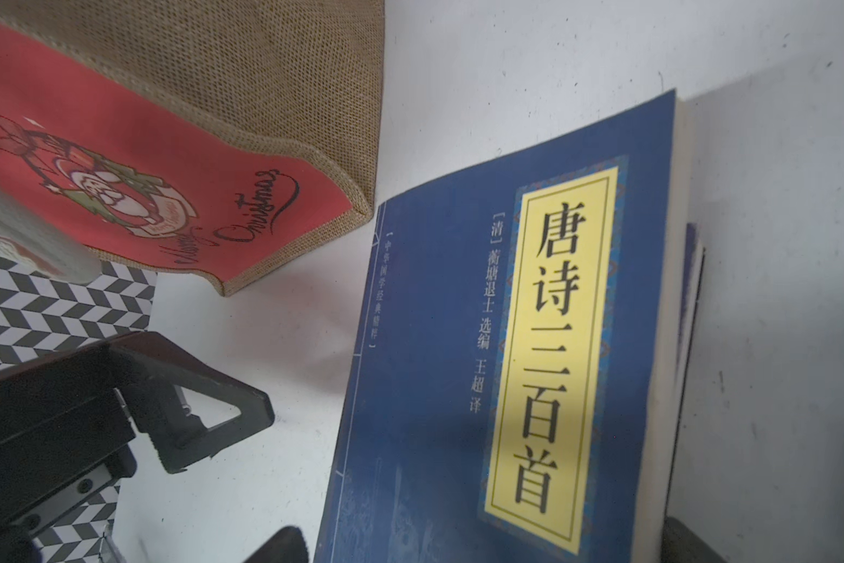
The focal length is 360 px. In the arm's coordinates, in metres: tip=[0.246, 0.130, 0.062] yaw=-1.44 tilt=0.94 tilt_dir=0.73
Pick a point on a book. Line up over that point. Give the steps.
Book: pixel (489, 538)
Spot straight below the gripper: (464, 538)
Gap right in the picture: about 0.008 m
Gap up in the picture: about 0.001 m
Picture right, in the arm's axes = (cos(yaw), sin(yaw)) = (cos(-1.44), sin(-1.44)) = (0.130, -0.991)
Picture up, in the arm's axes = (-sin(yaw), cos(yaw)) = (0.991, 0.130)
Move = gap right * picture right + gap up * picture up = 0.008 * (0.130, -0.991) + 0.001 * (0.991, 0.130) = (0.002, -0.008) m
Goal = tip + move = (0.246, 0.130) + (0.002, -0.008) = (0.248, 0.122) m
Length of the move = sqrt(0.002^2 + (-0.008)^2) = 0.008 m
Lined up to begin with (within 0.02 m)? 0.008 < 0.02, so yes
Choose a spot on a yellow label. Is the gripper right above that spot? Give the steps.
Yellow label: pixel (554, 328)
Spot straight below the gripper: (464, 538)
Gap right in the picture: about 0.030 m
Gap up in the picture: about 0.050 m
Picture right, in the arm's axes = (cos(yaw), sin(yaw)) = (cos(-1.44), sin(-1.44)) = (0.130, -0.991)
Picture up, in the arm's axes = (-sin(yaw), cos(yaw)) = (0.991, 0.130)
Move = gap right * picture right + gap up * picture up = 0.030 * (0.130, -0.991) + 0.050 * (0.991, 0.130) = (0.053, -0.023) m
Goal = tip + move = (0.246, 0.130) + (0.053, -0.023) = (0.299, 0.107) m
Length of the move = sqrt(0.053^2 + (-0.023)^2) = 0.058 m
Lined up (within 0.02 m)? 0.058 >= 0.02, so no
